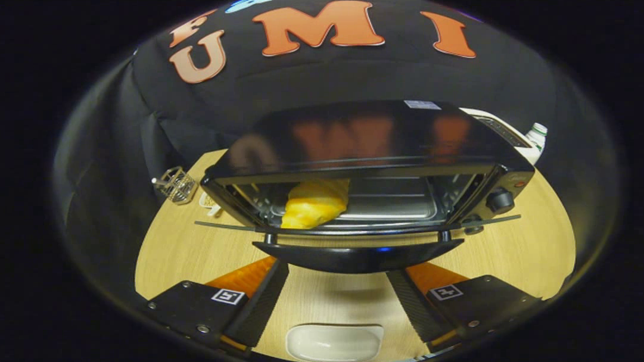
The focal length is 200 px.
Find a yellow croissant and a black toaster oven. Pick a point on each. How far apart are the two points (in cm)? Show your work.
Yellow croissant: at (317, 203), depth ~ 25.4 cm
Black toaster oven: at (473, 178), depth ~ 17.5 cm
Difference in the image plane ~ 17.9 cm
Depth difference = 25.4 - 17.5 = 7.9 cm
Total distance = sqrt(difference in the image plane**2 + depth difference**2) = sqrt(17.9**2 + 7.9**2) = 19.6 cm
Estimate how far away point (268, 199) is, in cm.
29.5
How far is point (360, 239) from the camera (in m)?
0.31
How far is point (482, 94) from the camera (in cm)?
42.0
